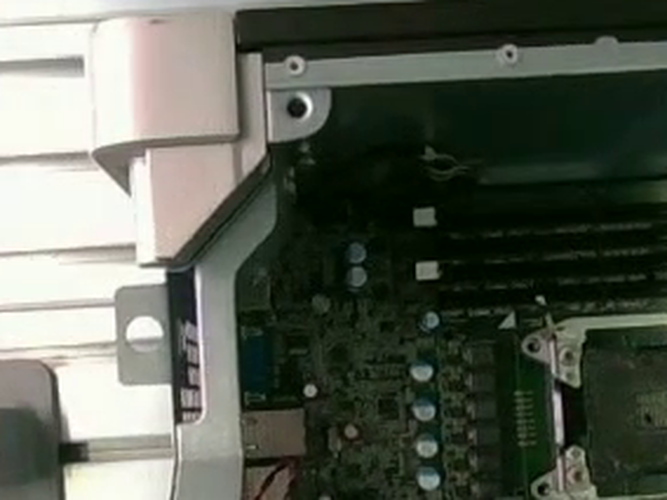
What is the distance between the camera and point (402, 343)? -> About 35.8 centimeters from the camera.
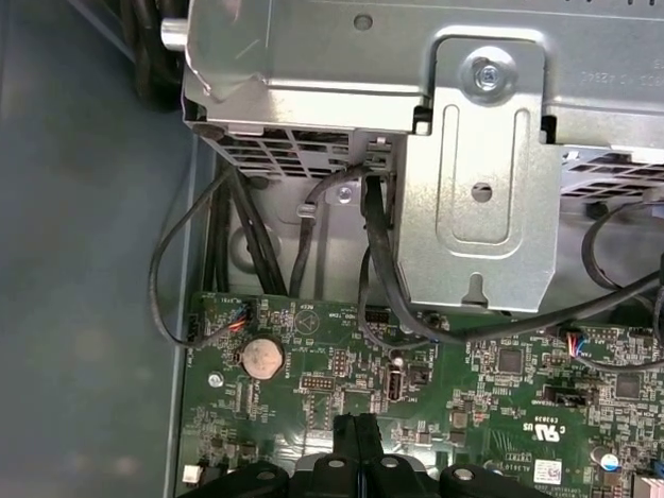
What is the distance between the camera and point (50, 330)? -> About 11.8 centimeters from the camera.
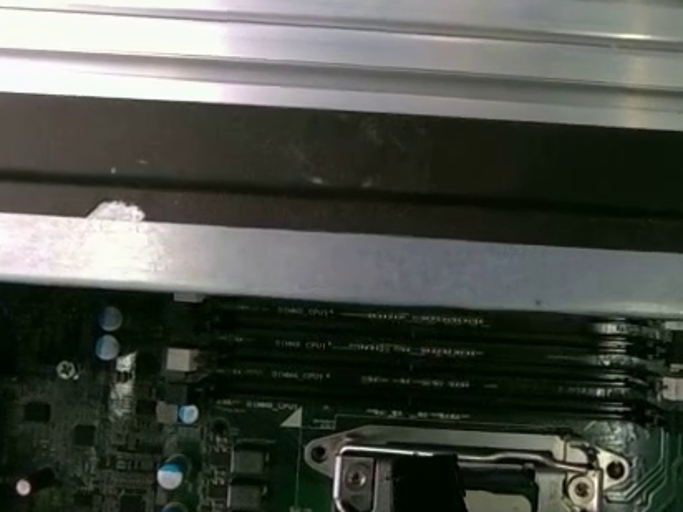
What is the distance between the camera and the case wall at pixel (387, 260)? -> About 6.4 centimeters from the camera.
